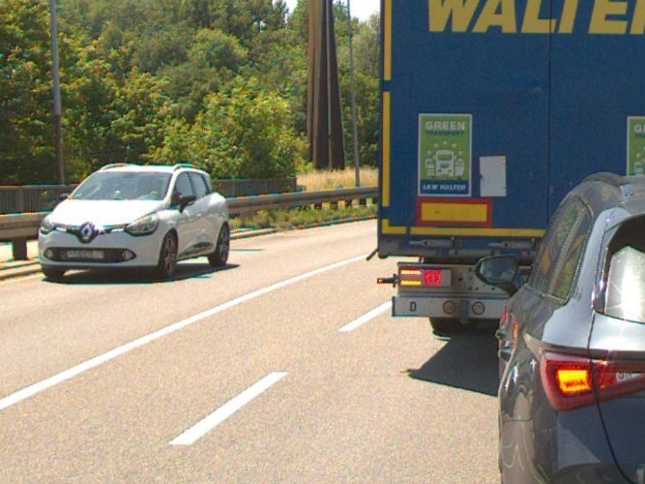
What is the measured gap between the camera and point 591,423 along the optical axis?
4302mm

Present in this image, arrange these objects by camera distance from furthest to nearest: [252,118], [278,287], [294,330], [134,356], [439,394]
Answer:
[252,118], [278,287], [294,330], [134,356], [439,394]

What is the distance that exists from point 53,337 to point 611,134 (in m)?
5.60

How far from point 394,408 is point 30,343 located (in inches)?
193

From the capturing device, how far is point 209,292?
18.9 m

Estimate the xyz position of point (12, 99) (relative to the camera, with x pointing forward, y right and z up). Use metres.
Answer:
(33.42, -6.47, 2.86)

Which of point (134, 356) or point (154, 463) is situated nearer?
point (154, 463)

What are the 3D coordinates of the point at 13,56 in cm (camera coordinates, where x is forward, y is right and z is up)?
(3362, -649, 374)

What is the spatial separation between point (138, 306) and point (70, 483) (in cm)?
944

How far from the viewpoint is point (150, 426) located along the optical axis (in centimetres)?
924

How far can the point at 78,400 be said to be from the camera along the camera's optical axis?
10.3m

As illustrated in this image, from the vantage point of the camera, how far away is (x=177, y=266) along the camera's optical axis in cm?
2128

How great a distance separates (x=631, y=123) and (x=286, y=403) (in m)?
3.30

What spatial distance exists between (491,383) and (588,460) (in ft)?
22.7

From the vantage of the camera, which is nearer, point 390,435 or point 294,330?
point 390,435

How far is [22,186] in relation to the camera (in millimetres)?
35166

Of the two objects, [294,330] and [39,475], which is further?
[294,330]

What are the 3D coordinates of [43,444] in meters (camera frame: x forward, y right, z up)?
(8.68, -1.49, -1.03)

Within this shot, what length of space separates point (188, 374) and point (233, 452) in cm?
318

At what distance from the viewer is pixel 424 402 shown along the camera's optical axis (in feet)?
32.9

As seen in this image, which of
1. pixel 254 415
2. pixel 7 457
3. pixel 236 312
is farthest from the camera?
pixel 236 312

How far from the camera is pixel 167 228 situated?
21.1 meters

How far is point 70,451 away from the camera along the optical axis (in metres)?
8.45
